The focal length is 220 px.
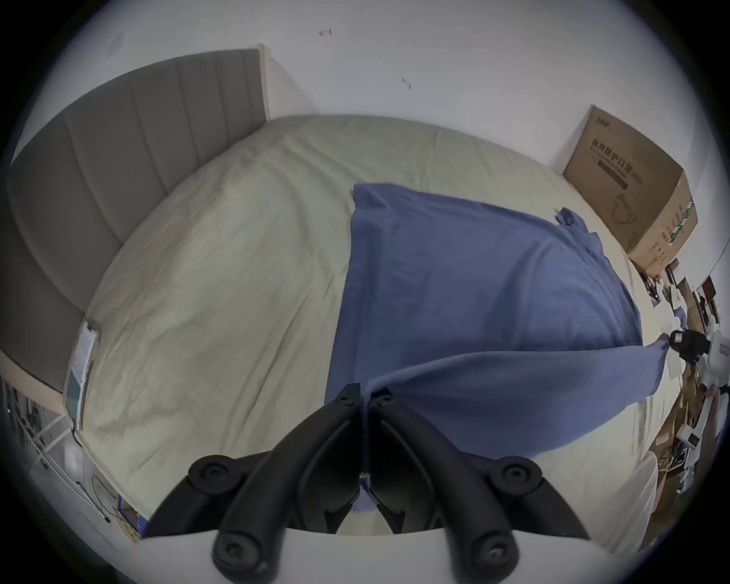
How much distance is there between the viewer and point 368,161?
0.383m

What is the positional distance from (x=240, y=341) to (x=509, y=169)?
2.492 feet

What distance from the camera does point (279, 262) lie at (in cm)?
22.3

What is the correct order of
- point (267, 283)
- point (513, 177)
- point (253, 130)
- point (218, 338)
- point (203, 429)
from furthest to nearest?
point (253, 130), point (513, 177), point (267, 283), point (218, 338), point (203, 429)

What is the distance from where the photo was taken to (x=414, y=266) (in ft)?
0.752

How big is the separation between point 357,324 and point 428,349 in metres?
0.066

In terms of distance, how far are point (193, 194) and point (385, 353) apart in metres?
0.457

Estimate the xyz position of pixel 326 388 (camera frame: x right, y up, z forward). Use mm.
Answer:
(-30, -74, 156)

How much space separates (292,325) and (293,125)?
0.736 meters

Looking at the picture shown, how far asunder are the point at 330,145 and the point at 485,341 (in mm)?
512

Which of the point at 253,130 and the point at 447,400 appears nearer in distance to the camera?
the point at 447,400

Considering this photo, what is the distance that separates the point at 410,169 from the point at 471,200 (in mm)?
134

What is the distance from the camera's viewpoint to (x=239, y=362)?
0.529 feet

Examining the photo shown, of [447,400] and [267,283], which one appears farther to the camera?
[267,283]

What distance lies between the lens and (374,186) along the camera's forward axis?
0.297m

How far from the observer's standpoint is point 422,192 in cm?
31.2

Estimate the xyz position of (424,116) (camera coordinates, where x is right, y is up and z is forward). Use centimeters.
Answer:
(24.8, 73.5, 68.2)

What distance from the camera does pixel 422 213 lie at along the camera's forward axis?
11.09 inches

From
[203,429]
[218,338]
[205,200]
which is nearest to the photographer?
[203,429]

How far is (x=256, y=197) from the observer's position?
0.293 metres

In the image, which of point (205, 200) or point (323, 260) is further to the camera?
point (205, 200)

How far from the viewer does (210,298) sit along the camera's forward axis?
19.3 centimetres

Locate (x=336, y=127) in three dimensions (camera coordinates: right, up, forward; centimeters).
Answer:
(-8.9, 51.4, 54.1)
